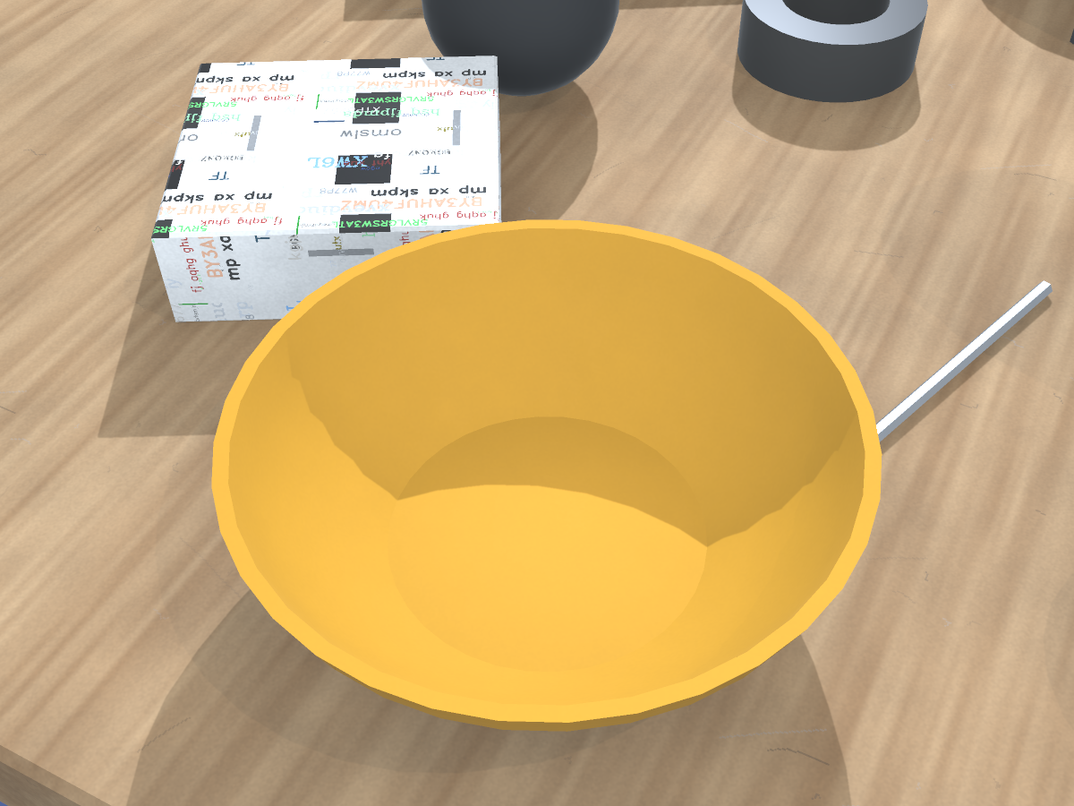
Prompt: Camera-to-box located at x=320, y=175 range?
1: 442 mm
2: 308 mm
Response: 2

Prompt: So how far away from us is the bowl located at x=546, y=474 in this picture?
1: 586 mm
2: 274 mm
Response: 2

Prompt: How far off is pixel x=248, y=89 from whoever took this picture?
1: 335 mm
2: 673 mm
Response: 1

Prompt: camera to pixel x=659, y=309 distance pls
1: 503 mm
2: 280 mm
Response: 2

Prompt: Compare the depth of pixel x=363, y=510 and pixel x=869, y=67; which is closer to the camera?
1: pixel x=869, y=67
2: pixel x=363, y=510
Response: 2

